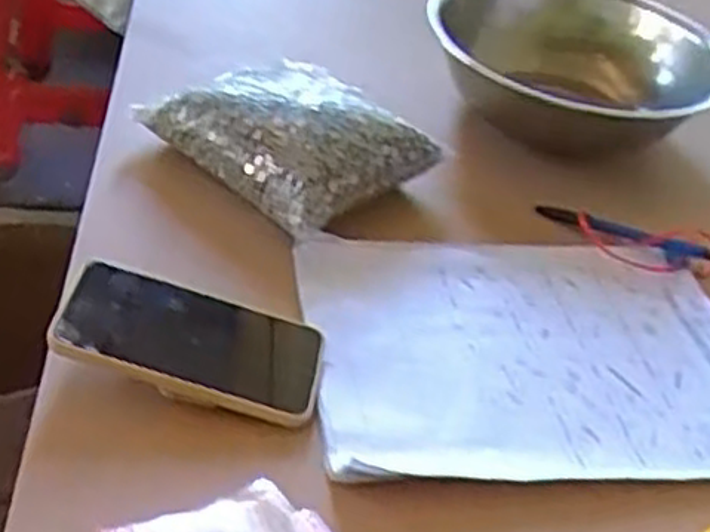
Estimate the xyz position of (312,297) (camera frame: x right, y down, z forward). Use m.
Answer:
(-0.029, 0.021, 0.631)

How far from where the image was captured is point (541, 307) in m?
0.66

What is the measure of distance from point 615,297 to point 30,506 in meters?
0.42

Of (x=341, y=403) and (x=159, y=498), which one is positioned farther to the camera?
(x=341, y=403)

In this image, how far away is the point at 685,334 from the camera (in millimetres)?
654

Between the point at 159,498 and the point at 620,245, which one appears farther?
the point at 620,245

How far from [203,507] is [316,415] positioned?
9.2 cm

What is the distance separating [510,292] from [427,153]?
0.14m

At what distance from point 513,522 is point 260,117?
0.34 metres

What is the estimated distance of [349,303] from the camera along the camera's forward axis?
0.64 m

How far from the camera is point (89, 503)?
0.47 metres

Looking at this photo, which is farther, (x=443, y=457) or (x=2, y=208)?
(x=2, y=208)

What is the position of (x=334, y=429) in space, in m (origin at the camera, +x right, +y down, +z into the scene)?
(-0.012, 0.094, 0.541)

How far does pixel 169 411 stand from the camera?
53.5cm

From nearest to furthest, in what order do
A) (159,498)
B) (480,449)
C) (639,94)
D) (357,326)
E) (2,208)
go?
(159,498), (480,449), (357,326), (639,94), (2,208)

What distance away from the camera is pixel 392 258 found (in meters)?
0.67

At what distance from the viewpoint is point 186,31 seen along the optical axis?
915 millimetres

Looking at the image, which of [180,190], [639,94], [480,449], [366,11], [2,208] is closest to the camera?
[480,449]

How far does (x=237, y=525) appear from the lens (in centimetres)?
48.4

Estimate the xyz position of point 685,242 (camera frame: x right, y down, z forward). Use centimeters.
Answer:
(24.1, -1.7, 70.0)

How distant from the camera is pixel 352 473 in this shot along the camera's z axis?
51.1 cm

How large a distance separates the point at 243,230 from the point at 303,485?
226 millimetres

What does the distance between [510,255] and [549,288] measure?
0.04 m
